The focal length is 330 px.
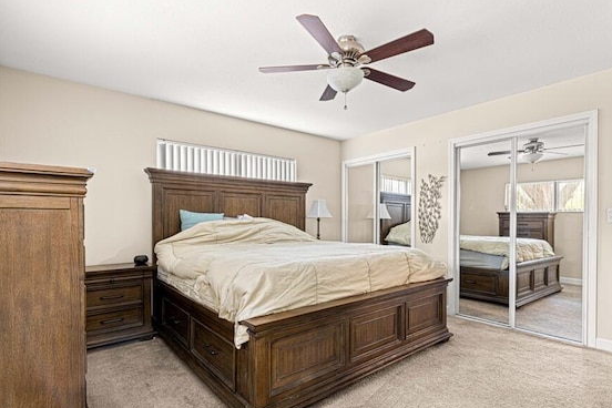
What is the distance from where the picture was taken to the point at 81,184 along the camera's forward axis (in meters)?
1.56

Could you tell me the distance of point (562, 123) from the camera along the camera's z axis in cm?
337

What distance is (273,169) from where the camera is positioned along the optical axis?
5132mm

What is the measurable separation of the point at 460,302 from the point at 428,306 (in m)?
1.67

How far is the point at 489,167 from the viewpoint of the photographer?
13.4ft

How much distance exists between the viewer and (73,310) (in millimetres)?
1536

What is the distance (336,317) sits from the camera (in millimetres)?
2304

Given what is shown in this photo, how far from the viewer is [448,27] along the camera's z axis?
2414 mm

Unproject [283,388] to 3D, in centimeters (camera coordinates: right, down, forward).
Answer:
(-14, 113, 201)

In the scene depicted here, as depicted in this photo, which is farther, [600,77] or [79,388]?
[600,77]

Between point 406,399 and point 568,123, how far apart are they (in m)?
3.16

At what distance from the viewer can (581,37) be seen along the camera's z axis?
2.52 metres

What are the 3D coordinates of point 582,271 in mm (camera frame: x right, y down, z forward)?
(2749, 668, 3175)

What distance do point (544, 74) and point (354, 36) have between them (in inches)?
81.9

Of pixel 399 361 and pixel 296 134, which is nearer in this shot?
pixel 399 361

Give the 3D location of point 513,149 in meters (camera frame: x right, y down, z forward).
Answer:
(2.40, -0.63, 3.76)

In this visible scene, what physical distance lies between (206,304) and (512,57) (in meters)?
3.25

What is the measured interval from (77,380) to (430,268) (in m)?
2.75

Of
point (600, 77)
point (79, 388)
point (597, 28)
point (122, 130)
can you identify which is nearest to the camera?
point (79, 388)

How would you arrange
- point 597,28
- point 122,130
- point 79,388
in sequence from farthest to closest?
point 122,130 > point 597,28 > point 79,388

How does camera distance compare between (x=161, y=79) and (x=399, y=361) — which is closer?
(x=399, y=361)

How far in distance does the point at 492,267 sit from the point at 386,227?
1.64m

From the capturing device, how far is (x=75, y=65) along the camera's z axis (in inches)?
126
